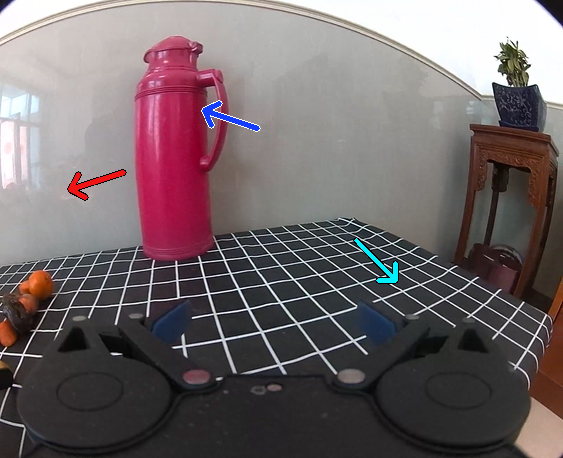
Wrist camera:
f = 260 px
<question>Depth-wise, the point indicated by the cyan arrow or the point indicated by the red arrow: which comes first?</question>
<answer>The point indicated by the cyan arrow.</answer>
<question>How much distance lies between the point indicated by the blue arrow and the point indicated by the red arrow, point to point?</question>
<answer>32.1 cm.</answer>
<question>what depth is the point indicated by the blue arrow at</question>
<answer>38.5 cm.</answer>
